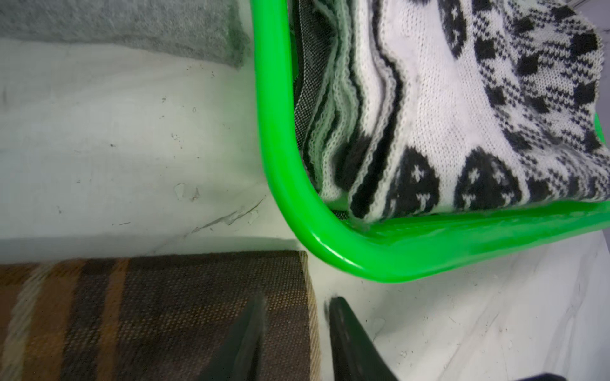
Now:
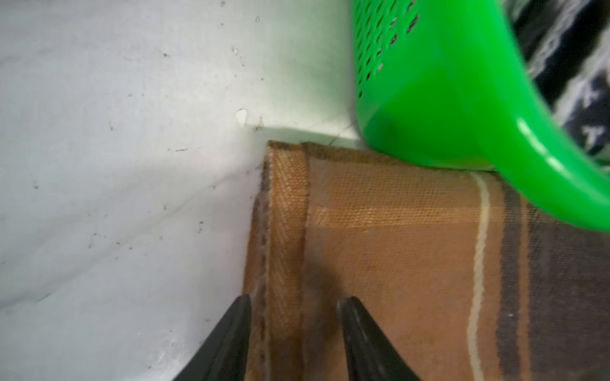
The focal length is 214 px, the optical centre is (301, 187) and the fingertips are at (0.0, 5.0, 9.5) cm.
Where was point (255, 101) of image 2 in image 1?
[192, 176]
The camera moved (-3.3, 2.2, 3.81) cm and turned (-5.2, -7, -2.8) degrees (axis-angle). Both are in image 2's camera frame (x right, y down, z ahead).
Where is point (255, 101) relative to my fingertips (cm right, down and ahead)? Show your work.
Match in image 1: (192, 176)
Lens distortion: small, but non-square pixels can throw off triangulation
Estimated depth: about 12.8 cm
Right of the camera: about -2.8 cm
Down from the camera: about -4.8 cm
Offset = (right, down, depth) - fingertips = (-2.8, -4.8, 12.8) - (0.0, 5.0, 9.5) = (-2.8, -9.8, 3.3) cm
If I closed now, would that point be between the fingertips? no
